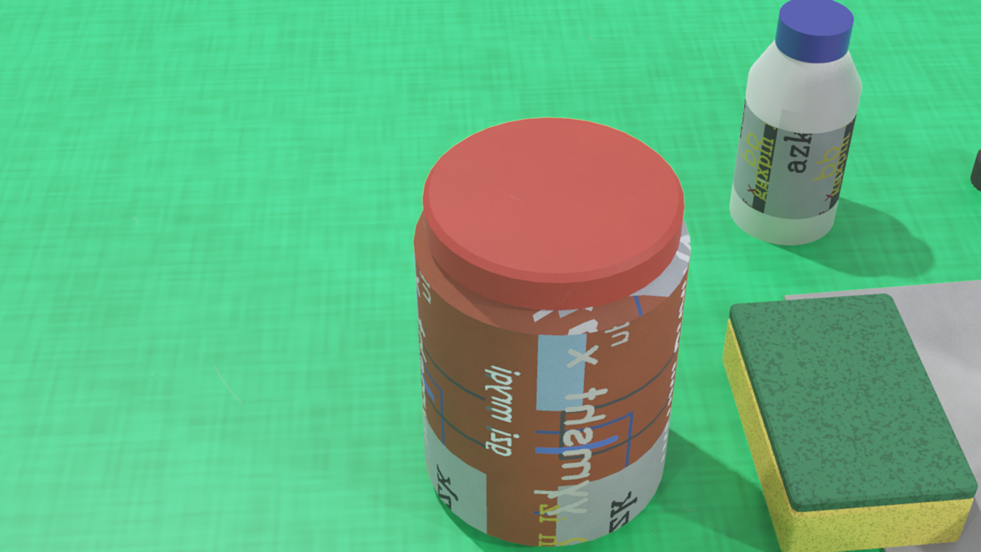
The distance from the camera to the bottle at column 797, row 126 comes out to 568 mm.
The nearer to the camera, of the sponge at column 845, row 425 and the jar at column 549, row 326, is the jar.
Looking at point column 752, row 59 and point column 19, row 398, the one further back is point column 752, row 59.
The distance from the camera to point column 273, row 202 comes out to 634 mm.
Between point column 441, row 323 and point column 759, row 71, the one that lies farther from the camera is point column 759, row 71.
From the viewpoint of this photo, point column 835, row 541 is 479 mm away.
